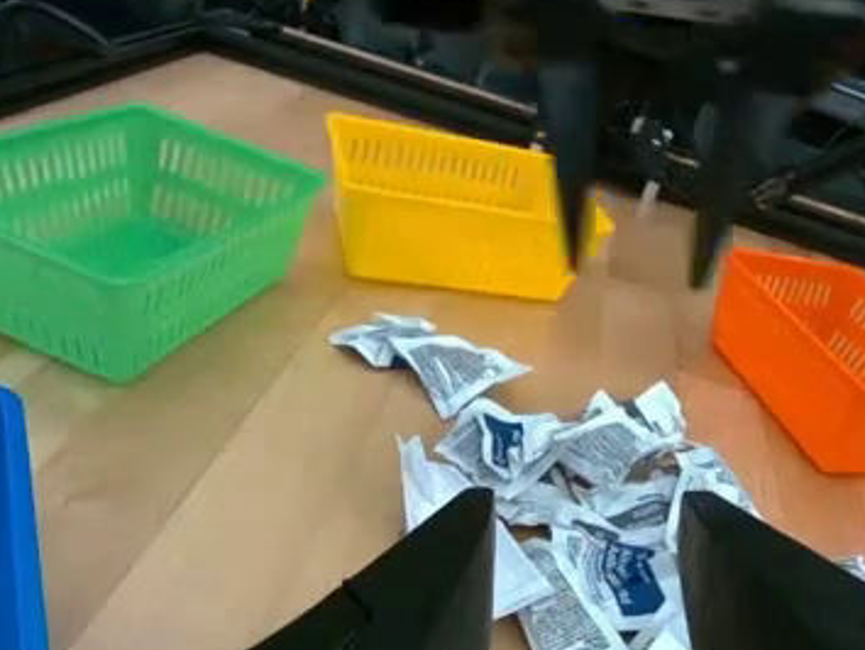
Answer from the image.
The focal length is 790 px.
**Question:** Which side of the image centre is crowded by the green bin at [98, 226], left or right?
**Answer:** Left.

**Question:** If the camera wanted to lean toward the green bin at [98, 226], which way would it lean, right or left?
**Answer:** Left.

